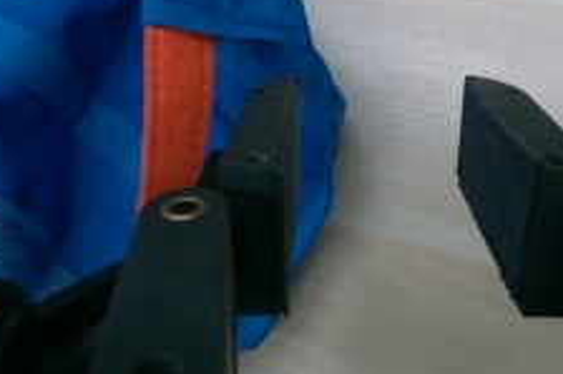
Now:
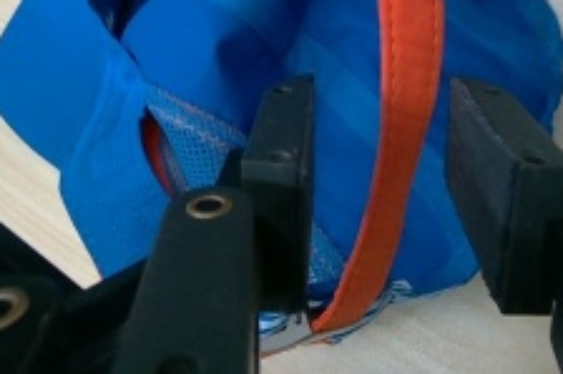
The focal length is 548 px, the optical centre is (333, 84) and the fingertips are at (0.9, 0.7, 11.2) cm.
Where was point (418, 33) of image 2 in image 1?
[186, 81]
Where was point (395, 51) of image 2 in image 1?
[160, 97]
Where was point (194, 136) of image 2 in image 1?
out of view
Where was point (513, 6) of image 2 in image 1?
[284, 58]
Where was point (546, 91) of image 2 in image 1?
[325, 141]
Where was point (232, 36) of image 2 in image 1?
[6, 98]
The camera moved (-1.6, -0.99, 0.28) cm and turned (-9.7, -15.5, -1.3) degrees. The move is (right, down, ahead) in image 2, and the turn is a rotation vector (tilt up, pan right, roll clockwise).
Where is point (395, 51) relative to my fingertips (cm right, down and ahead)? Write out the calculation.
Same point in image 1: (160, 97)
Lens distortion: small
Corrected for the turn = (160, 97) rotated by (9.7, 15.5, 1.3) degrees = (314, 2)
Shift in x = 314 − 395 = -81 px
Pixels from centre = 314 − 333 = -19 px
Depth = (focal length × move right − pixels from centre × move ahead) ÷ shift = (548 × (-1.6) − (-19) × 0.28) ÷ (-81) = (-876.8 − (-5.32)) ÷ (-81) = -871.48 ÷ (-81) = 10.8 cm
Right of the camera = (x − centre x) × depth ÷ focal length = (395 − 333) × 10.8 ÷ 548 = 1.2 cm
Down from the camera = (y − centre y) × depth ÷ focal length = (51 − 84) × 10.8 ÷ 548 = -0.7 cm
Offset = (right, down, depth) − fingertips = (1.2, -0.7, 10.8) − (0.9, 0.7, 11.2) = (0.3, -1.4, -0.4) cm
Would the fingertips close on that exact spot? maybe
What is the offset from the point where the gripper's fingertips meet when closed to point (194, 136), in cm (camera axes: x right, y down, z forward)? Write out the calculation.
Same point in image 1: out of view, so can't triangulate
Depth by eye ≈ 15.3 cm
Right of the camera = (x − centre x) × depth ÷ focal length = (194 − 333) × 15.3 ÷ 548 = -3.9 cm
Down from the camera = (y − centre y) × depth ÷ focal length = (136 − 84) × 15.3 ÷ 548 = 1.5 cm
Offset = (right, down, depth) − fingertips = (-3.9, 1.5, 15.3) − (0.9, 0.7, 11.2) = (-4.8, 0.8, 4.1) cm
Would the fingertips close on that exact spot? no
